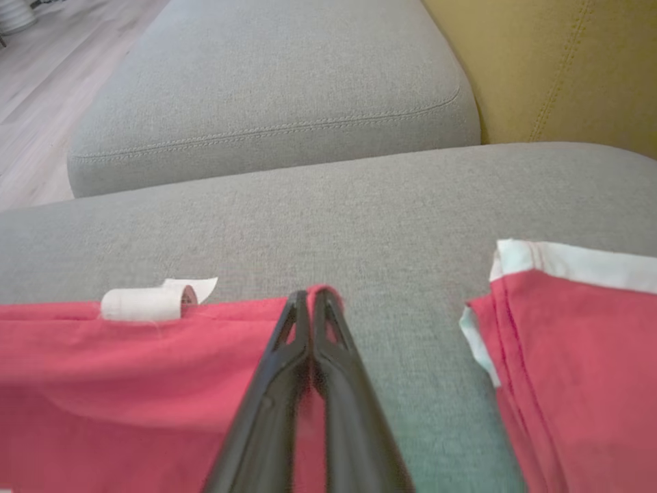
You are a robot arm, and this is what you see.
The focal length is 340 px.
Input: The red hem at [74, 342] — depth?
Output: Around 133 millimeters.
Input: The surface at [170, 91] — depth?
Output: Around 434 millimeters.
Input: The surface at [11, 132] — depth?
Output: Around 1245 millimeters.
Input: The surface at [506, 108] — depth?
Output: Around 401 millimeters.
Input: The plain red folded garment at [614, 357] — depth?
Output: Around 120 millimeters.
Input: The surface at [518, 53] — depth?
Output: Around 366 millimeters.
